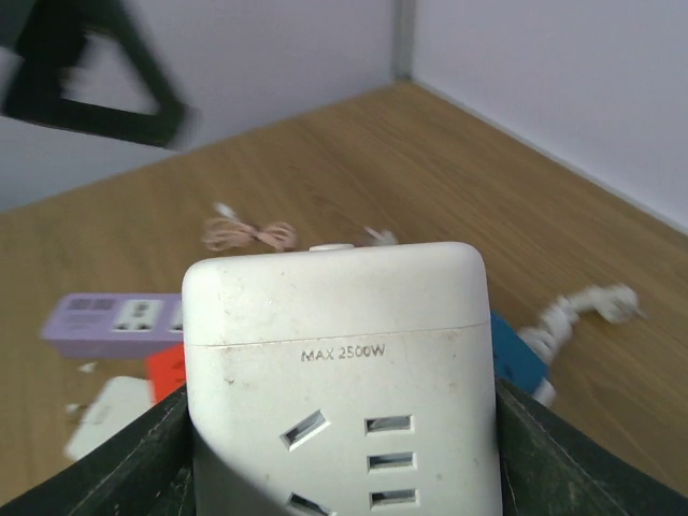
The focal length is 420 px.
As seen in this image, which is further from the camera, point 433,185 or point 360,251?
point 433,185

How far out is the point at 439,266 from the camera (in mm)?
74

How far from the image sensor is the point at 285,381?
0.232ft

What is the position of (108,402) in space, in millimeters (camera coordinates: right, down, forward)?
(-182, 110, 319)

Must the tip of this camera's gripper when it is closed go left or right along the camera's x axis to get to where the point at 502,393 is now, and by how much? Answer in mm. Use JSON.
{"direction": "right", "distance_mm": 29}

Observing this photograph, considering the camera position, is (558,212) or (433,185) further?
(433,185)

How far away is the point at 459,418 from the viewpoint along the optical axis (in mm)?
72

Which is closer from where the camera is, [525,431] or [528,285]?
[525,431]

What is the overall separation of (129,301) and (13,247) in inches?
8.59

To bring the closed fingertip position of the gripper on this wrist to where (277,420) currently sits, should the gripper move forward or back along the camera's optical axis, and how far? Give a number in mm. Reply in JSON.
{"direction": "back", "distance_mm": 25}

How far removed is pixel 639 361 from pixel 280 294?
37.7 centimetres

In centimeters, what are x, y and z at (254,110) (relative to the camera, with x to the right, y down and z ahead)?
(-14.5, -23.7, 66.6)

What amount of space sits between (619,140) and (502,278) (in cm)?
24.8

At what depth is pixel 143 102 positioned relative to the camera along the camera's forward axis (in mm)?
570

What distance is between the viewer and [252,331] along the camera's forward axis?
71 mm

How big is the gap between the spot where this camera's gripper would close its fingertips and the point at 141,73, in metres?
0.13

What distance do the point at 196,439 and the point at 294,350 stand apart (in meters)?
0.02

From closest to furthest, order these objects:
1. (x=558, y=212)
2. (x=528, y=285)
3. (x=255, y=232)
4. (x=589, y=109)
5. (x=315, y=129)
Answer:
(x=528, y=285) < (x=255, y=232) < (x=558, y=212) < (x=589, y=109) < (x=315, y=129)

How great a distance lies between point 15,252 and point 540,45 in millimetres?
672

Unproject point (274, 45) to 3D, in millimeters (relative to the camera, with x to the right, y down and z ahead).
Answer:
(-106, -319, 623)

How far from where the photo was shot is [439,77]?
2.322ft

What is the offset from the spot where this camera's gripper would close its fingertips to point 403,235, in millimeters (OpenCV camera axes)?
(62, -59, 362)

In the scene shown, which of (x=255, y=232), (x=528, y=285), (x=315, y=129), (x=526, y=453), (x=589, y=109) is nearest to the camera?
(x=526, y=453)

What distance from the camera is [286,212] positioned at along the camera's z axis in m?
0.49

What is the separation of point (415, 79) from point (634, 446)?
0.66 metres

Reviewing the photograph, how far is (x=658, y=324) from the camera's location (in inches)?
14.38

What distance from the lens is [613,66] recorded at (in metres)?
0.46
